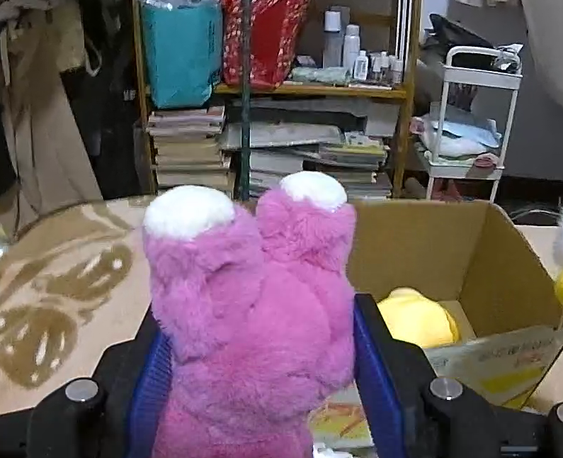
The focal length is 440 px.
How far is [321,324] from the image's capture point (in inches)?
3.93

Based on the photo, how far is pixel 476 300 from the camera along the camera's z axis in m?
0.36

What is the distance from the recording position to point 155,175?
1132 mm

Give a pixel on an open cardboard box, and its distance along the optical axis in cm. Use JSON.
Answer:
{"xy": [495, 249], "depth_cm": 32.8}

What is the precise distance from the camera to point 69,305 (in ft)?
1.27

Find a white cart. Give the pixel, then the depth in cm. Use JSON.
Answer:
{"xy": [474, 114], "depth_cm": 107.1}

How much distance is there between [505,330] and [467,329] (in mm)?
58

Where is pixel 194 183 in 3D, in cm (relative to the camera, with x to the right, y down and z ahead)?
(-23.2, -12.1, 114.6)

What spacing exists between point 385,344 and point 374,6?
1.28 m

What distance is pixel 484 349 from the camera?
0.705 feet

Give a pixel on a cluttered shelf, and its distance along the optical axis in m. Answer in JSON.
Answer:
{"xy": [275, 35], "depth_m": 0.956}

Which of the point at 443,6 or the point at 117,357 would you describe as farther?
the point at 443,6

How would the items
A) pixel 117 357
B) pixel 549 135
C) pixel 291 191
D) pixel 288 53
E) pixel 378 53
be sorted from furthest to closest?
pixel 549 135, pixel 378 53, pixel 288 53, pixel 291 191, pixel 117 357

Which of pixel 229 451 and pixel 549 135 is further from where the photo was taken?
pixel 549 135

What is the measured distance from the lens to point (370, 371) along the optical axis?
9.1 cm

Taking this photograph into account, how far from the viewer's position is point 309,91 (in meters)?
1.04

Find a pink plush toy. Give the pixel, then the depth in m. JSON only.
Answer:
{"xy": [251, 332], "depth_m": 0.094}

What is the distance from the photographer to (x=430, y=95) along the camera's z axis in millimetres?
1053

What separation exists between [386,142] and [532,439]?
1176 mm

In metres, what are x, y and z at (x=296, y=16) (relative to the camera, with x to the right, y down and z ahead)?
(0.039, -0.501, 0.952)

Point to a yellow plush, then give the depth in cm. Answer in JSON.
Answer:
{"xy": [413, 315], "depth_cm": 30.8}

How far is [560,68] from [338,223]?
104.8cm
